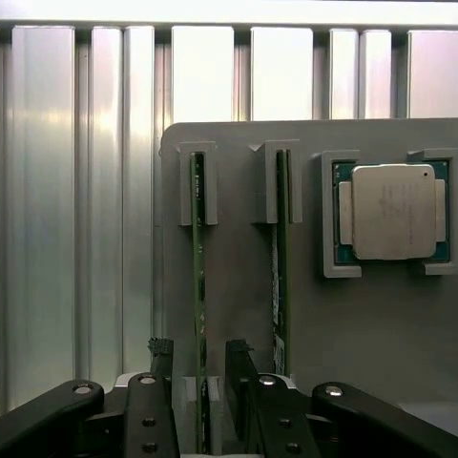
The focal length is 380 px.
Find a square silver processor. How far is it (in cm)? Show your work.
Position in the image: (393, 195)
Opposite edges: (392, 164), (395, 259)
Size in the image = sqrt((395 - 392)^2 + (259 - 164)^2) = 95 px
Physical size: about 4.3 cm
Depth = focal length * physical size / size in the image = 380 * 4.3 / 95 = 17.2 cm
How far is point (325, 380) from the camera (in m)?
0.18
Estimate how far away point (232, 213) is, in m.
0.18
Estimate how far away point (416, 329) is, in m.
0.18
